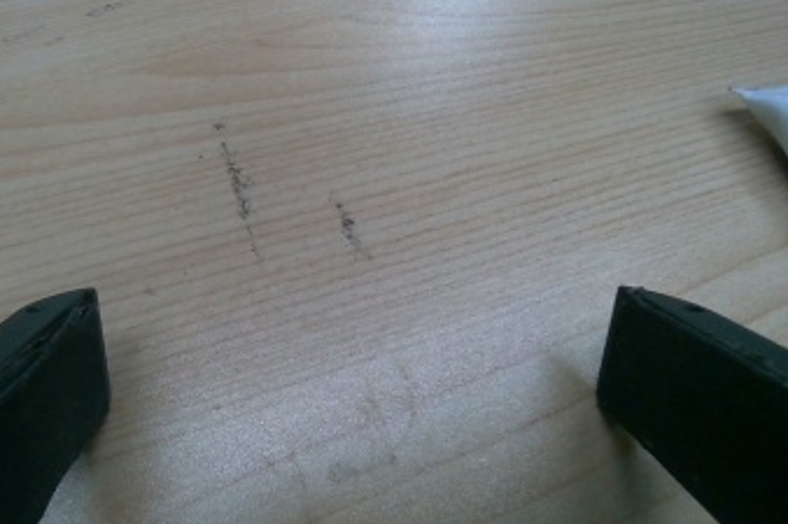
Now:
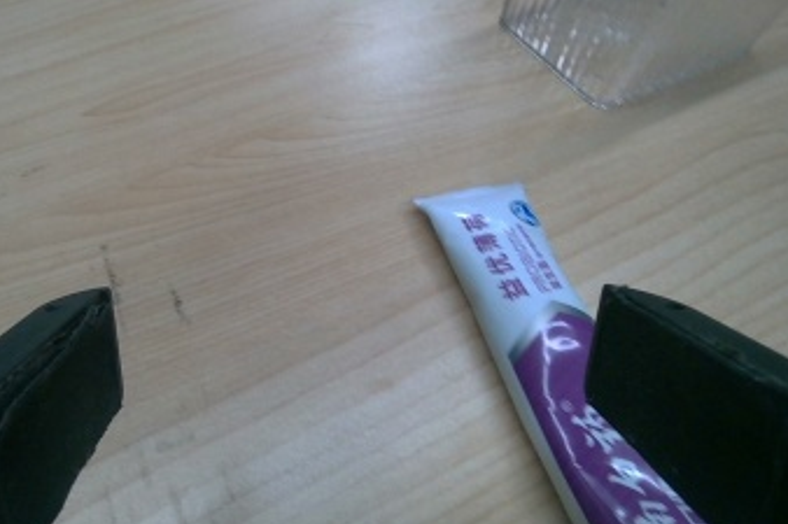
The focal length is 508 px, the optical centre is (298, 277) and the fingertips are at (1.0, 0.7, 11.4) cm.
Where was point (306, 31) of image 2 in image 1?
out of view
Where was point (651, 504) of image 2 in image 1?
out of view
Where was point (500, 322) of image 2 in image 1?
out of view
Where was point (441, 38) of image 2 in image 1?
out of view
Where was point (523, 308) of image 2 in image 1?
out of view
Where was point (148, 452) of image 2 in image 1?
[315, 481]
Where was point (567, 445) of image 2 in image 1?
out of view
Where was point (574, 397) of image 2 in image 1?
out of view
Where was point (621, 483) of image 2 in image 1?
out of view
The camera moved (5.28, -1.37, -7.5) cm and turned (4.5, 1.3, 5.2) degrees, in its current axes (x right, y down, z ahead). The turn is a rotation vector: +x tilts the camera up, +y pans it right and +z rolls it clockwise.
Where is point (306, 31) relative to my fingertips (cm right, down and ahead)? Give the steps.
Same point in image 1: out of view, so can't triangulate
Estimated depth: about 27.2 cm
Right of the camera = (x - centre x) * depth / focal length = (306 - 298) * 27.2 / 508 = 0.4 cm
Down from the camera = (y - centre y) * depth / focal length = (31 - 277) * 27.2 / 508 = -13.2 cm
Offset = (right, down, depth) - fingertips = (0.4, -13.2, 27.2) - (1.0, 0.7, 11.4) = (-0.6, -13.9, 15.8) cm
Would the fingertips close on that exact spot? no
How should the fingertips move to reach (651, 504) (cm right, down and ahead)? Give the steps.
Same point in image 1: out of view, so can't triangulate
Estimated depth: about 13.3 cm
Right of the camera: about 9.4 cm
Down from the camera: about 6.0 cm
Offset = (right, down, depth) - fingertips = (9.4, 6.0, 13.3) - (1.0, 0.7, 11.4) = (8.4, 5.3, 1.9) cm
Would the fingertips close on that exact spot? no
